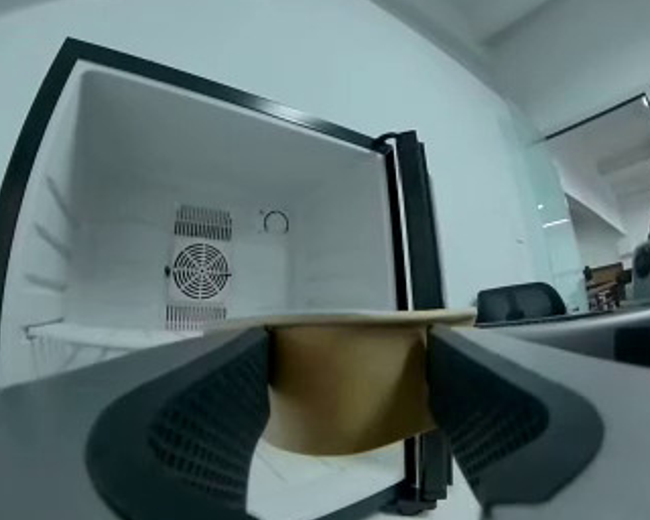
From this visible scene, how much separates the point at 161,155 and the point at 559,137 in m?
3.008

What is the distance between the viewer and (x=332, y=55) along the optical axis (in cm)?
90.6

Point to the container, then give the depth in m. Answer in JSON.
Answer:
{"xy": [338, 384], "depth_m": 0.094}

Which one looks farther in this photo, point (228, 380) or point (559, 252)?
point (559, 252)

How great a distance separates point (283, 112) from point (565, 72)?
2.897 metres

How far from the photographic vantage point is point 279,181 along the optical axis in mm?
467

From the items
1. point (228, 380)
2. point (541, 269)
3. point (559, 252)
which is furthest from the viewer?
point (559, 252)

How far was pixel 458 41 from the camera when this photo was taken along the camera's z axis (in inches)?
74.81

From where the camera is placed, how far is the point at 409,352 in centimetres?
9.7

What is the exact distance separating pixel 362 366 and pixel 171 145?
14.37 inches

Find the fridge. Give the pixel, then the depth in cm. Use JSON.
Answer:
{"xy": [206, 244], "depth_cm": 45.8}

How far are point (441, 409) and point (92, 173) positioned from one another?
0.440 meters

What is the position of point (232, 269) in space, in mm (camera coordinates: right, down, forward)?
(-144, 17, 478)

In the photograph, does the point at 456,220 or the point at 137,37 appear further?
the point at 456,220

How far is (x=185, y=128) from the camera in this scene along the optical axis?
1.022 ft

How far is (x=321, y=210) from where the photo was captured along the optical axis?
0.494m

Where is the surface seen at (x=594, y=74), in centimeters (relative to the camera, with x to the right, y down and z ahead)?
(219.2, -136.7, 163.6)

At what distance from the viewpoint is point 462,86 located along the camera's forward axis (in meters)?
1.485

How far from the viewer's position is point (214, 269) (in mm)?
461
